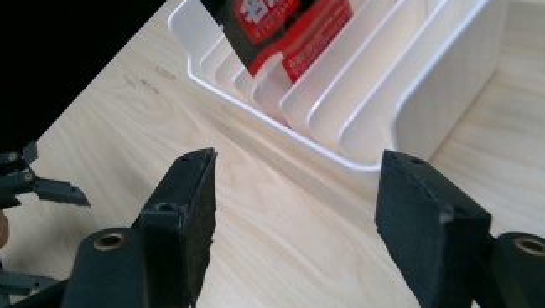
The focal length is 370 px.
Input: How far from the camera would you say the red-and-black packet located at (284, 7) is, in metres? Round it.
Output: Approx. 0.22 metres
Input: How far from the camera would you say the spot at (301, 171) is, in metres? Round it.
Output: Approx. 0.28 metres
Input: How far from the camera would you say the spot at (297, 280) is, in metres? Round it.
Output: Approx. 0.24 metres
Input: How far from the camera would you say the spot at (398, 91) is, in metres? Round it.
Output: Approx. 0.23 metres
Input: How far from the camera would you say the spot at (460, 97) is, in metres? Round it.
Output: Approx. 0.22 metres
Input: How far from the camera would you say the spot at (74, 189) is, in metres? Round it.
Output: Approx. 0.29 metres
